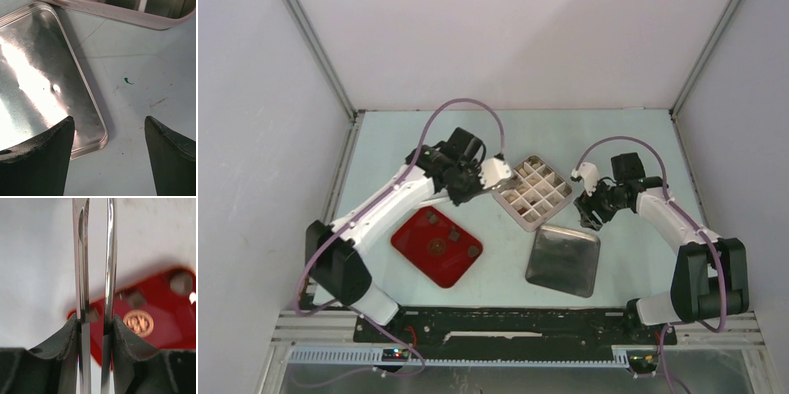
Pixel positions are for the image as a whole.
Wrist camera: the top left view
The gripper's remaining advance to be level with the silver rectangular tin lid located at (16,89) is 6.7 cm.
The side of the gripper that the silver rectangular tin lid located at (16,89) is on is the left.
